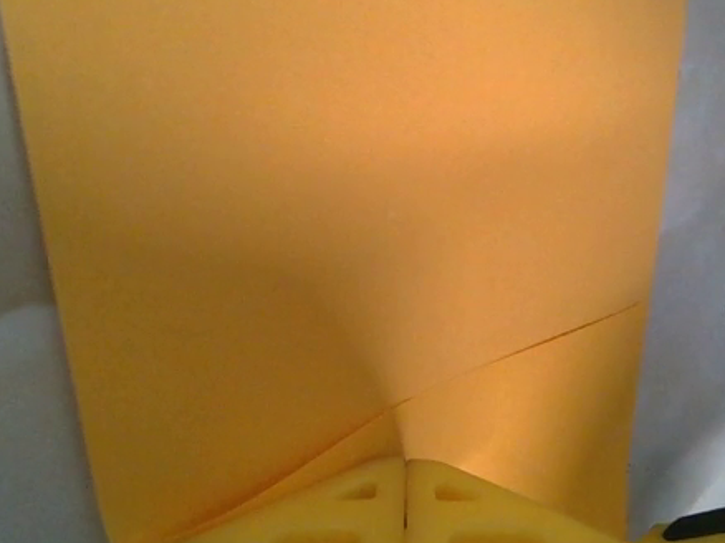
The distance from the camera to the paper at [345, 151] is 7.5 cm.
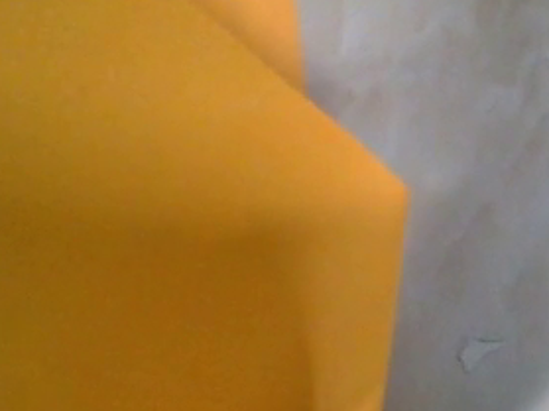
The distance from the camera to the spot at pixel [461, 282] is 14.1 cm.
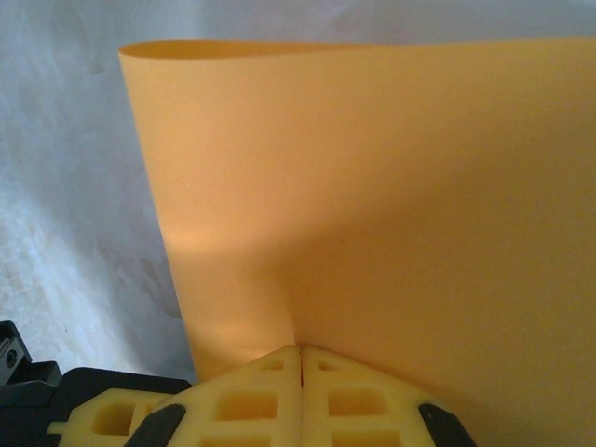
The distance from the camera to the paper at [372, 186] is 6.2 cm.
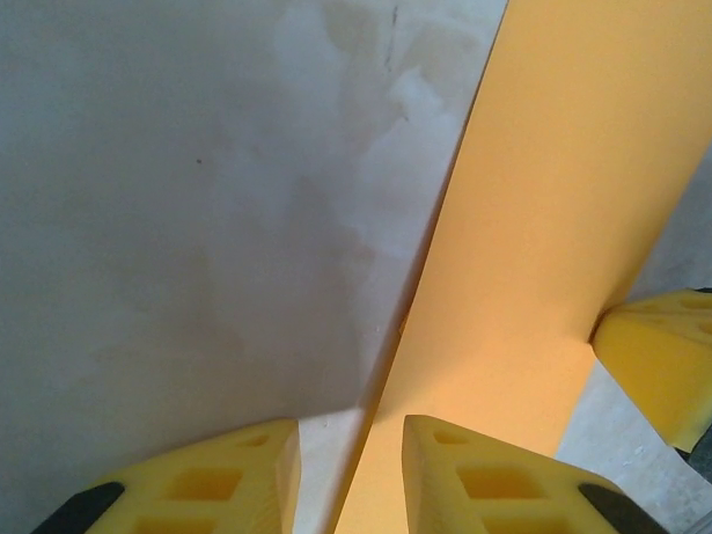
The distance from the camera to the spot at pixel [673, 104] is 12.6 cm.
